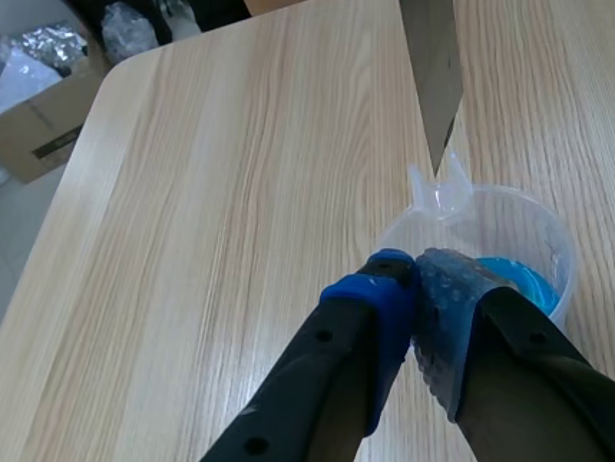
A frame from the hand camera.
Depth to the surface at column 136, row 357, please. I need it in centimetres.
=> About 40.7 centimetres from the camera.
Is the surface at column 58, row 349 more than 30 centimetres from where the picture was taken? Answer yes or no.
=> Yes
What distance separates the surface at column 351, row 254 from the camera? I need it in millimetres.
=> 388 millimetres from the camera.
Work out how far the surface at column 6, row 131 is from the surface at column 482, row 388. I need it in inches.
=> Roughly 87.6 inches in a straight line.
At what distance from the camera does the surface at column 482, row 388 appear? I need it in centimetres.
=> Its depth is about 9.4 centimetres.
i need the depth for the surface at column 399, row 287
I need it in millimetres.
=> It's about 105 millimetres away.
